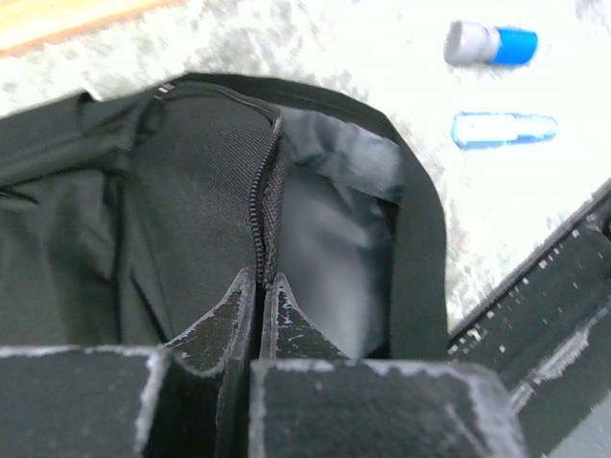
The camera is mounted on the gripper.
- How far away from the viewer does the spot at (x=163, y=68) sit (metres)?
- Roughly 0.339 m from the viewpoint.
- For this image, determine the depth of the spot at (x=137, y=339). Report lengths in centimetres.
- The depth is 30.1 cm.
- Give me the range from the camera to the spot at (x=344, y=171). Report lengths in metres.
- The camera is 0.295 m from the spot at (x=344, y=171).
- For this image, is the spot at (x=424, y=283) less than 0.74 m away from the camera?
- Yep
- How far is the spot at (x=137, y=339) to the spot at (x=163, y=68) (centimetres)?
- They're about 22.1 cm apart.
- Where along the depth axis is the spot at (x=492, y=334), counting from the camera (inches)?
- 13.7 in.
